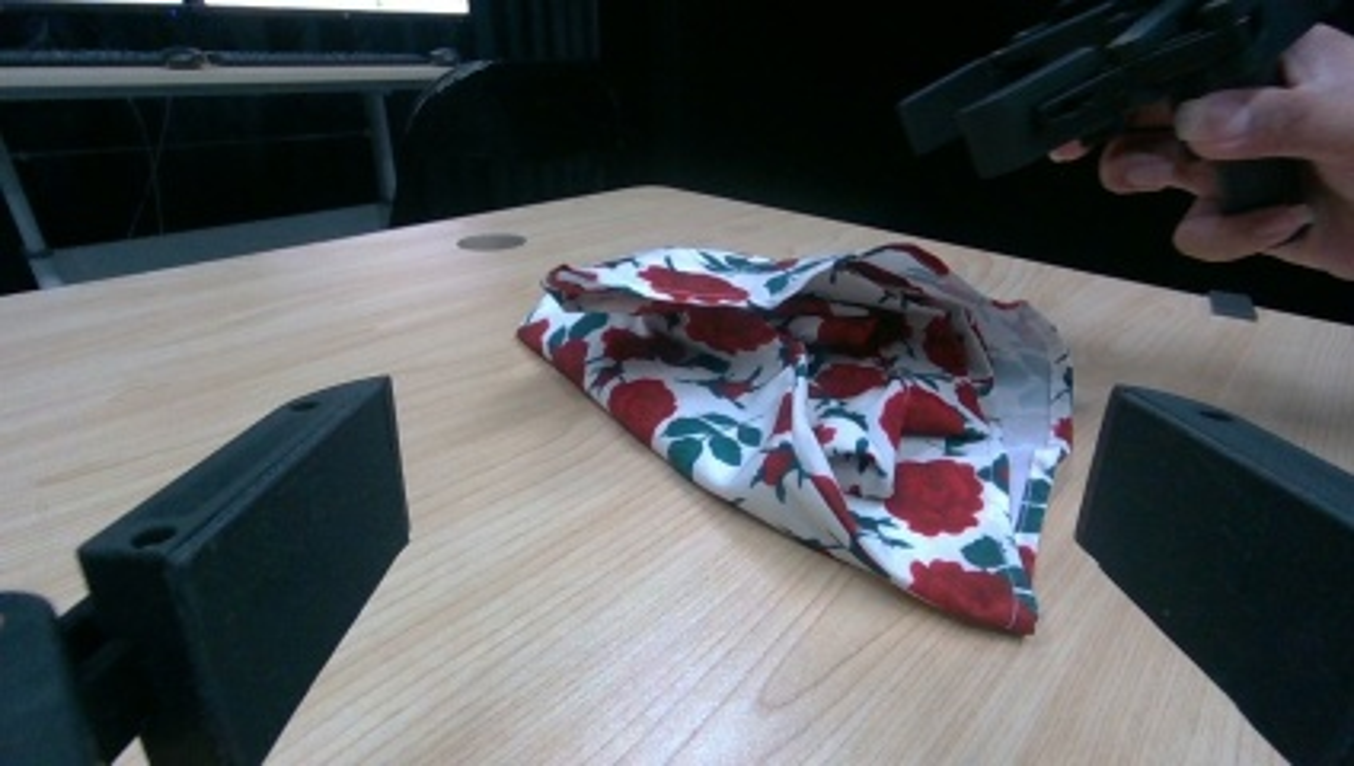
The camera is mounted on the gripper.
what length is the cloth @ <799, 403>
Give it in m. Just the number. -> 0.171
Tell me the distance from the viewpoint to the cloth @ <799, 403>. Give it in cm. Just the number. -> 21.4
